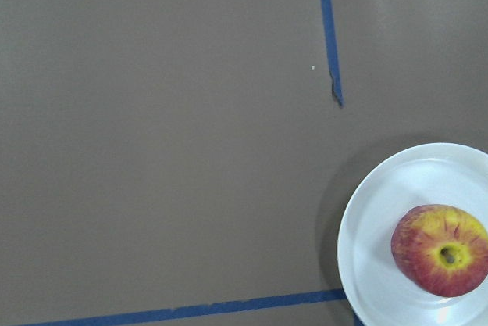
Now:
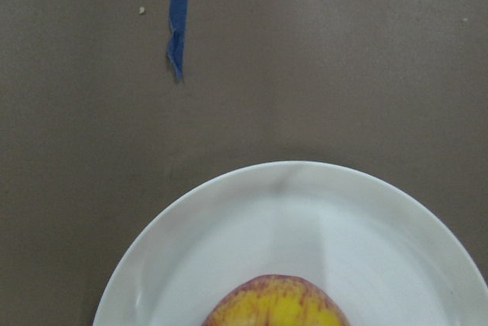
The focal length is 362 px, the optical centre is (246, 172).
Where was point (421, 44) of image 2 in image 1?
[474, 66]
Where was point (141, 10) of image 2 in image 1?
[313, 67]
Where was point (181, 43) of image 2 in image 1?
[339, 84]
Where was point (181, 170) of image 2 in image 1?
[353, 158]
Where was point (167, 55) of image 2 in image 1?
[333, 93]
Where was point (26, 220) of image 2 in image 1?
[274, 199]
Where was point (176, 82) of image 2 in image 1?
[341, 108]
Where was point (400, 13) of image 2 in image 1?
[460, 48]
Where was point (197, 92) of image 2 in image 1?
[353, 112]
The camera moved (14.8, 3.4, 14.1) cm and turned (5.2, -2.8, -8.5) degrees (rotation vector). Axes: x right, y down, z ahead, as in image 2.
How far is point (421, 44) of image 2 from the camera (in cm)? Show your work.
Same point in image 1: (474, 66)
Lens distortion: small
Corrected for the turn = (474, 66) rotated by (-5.2, 2.8, 8.5) degrees = (506, 134)
Parallax in y = 134 - 44 = 90 px
Pixels from centre = 134 - 172 = -38 px
Depth = (focal length * move down - pixels from centre * move ahead) / parallax = (362 * 3.4 - (-38) * 14.1) / 90 = (1230.8 - (-535.8)) / 90 = 1766.6 / 90 = 19.6 cm
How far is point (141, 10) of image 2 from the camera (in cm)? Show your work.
Same point in image 1: (313, 67)
Lens distortion: small
Corrected for the turn = (313, 67) rotated by (-5.2, 2.8, 8.5) degrees = (342, 113)
Parallax in x = 342 - 141 = 201 px
Pixels from centre = 342 - 246 = 96 px
Depth = (focal length * move right - pixels from centre * move ahead) / parallax = (362 * 14.8 - 96 * 14.1) / 201 = (5357.6 - 1353.6) / 201 = 4004 / 201 = 19.9 cm
